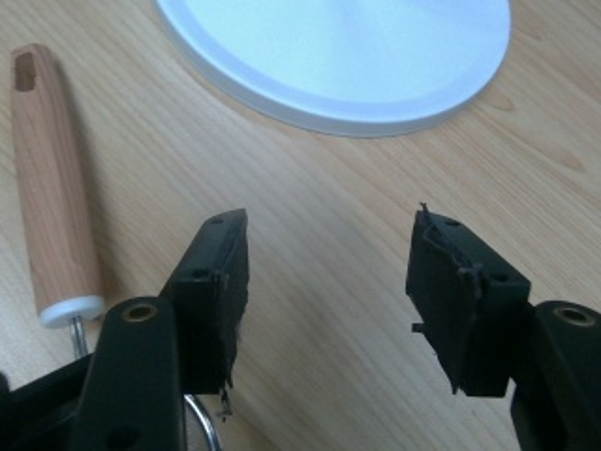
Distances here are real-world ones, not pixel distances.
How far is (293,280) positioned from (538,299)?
116 millimetres

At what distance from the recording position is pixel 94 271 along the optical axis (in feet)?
0.444

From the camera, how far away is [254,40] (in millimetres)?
198

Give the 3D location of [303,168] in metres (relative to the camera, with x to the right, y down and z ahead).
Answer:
(0.001, -0.027, 0.190)

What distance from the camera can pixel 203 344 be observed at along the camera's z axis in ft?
0.244

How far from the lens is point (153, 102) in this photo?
0.186 m

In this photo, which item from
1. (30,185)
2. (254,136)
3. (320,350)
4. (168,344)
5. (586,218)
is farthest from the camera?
(586,218)

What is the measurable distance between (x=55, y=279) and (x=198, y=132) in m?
0.088

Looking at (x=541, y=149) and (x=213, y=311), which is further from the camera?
(x=541, y=149)

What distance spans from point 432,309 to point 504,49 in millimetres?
207

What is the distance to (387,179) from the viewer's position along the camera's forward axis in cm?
19.7

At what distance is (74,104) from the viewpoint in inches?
6.97

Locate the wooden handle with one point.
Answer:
(55,188)

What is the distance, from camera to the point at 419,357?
0.170 metres

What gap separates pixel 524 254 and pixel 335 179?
0.325 ft

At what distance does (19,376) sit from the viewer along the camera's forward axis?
0.137 metres

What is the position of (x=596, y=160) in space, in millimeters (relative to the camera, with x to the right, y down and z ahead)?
(165, -36, 231)

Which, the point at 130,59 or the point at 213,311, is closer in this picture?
the point at 213,311
